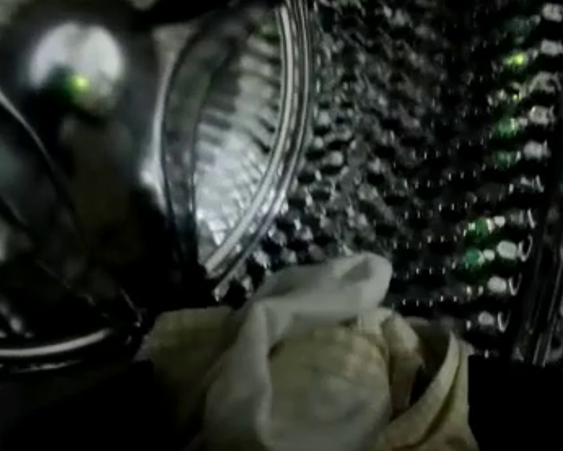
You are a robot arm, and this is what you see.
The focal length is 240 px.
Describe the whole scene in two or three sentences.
The view is inside a dark, shiny metal drum with a textured, dimpled wall, like that of a washing machine. A crumpled pale cloth sits at the bottom centre of the view. Small green glints reflect off the metal on the right and at the upper left.
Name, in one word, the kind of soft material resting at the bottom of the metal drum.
Cloth
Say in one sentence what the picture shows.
The picture shows a crumpled, pale cloth inside a dark, shiny metal drum that looks like a washing machine's.
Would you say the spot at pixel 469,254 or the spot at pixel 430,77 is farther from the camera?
spot at pixel 430,77
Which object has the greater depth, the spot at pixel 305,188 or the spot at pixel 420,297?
spot at pixel 305,188
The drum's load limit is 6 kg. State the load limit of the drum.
6 kg
